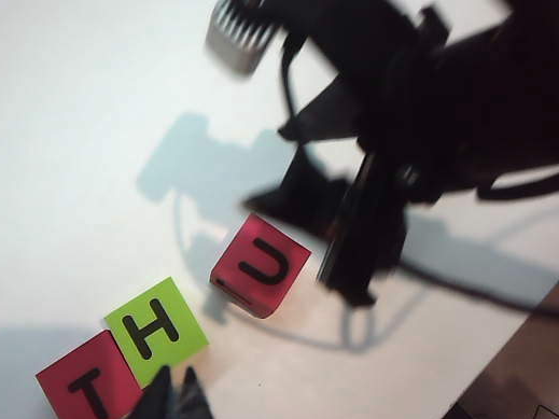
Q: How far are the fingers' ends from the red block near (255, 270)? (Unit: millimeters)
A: 235
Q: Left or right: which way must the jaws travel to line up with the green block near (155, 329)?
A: left
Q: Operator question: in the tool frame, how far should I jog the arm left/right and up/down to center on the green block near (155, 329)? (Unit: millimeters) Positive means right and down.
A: (-37, 154)
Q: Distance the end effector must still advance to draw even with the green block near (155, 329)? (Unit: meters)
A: 0.171
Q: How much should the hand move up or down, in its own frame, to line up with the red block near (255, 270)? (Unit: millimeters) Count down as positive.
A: 126
